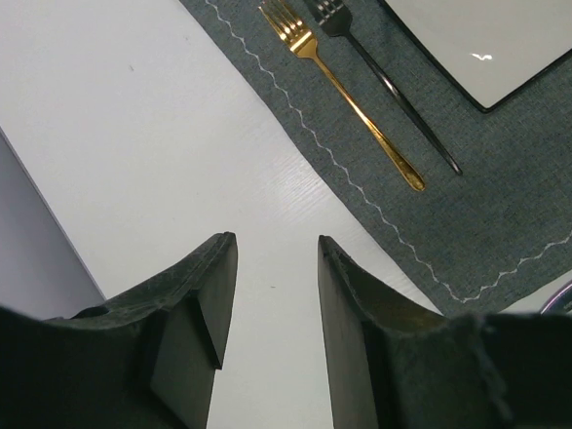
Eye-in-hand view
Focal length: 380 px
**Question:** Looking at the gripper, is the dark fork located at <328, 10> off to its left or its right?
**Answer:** right

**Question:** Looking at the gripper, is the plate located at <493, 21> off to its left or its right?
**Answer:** right

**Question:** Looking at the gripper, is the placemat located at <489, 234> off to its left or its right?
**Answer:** right

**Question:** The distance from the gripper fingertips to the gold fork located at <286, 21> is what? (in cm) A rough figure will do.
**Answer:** 26 cm

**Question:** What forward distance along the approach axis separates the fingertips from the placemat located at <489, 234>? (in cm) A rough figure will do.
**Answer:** 9 cm

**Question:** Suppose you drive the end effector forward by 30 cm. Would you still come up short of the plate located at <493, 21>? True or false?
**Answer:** false

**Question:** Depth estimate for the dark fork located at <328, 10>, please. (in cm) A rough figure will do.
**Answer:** 33 cm

